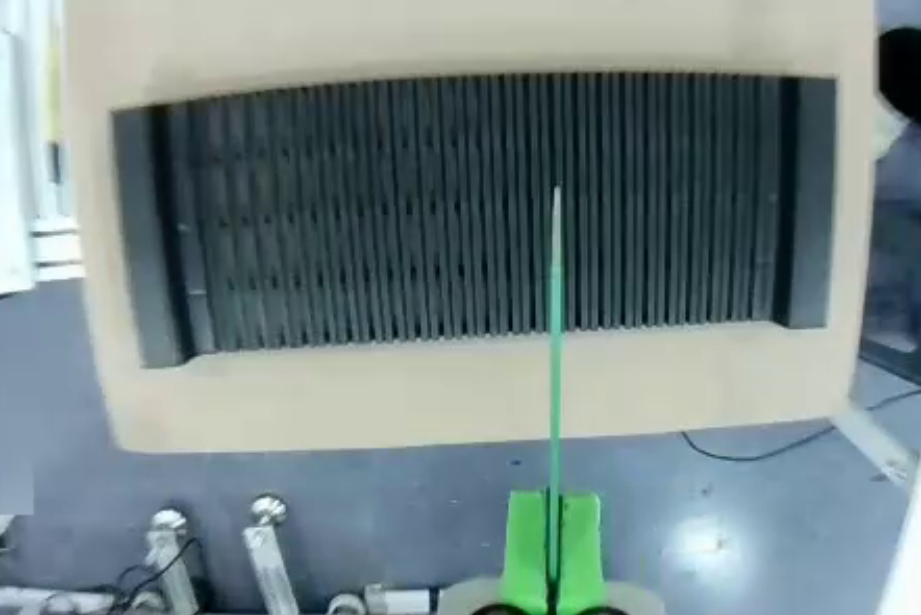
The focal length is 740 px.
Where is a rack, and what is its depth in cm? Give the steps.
Location: (290, 213)
Opposite edges: (471, 76), (487, 336)
Span in pixels = sqrt((487 - 471)^2 + (336 - 76)^2) = 260 px
Physical span ≈ 17.7 cm
Distance from the camera = focal length * physical span / span in pixels = 740 * 17.7 / 260 = 50.4 cm
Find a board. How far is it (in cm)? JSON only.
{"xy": [592, 211], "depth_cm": 49.2}
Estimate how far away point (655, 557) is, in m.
1.713
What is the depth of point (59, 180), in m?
0.582
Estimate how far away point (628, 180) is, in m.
0.487
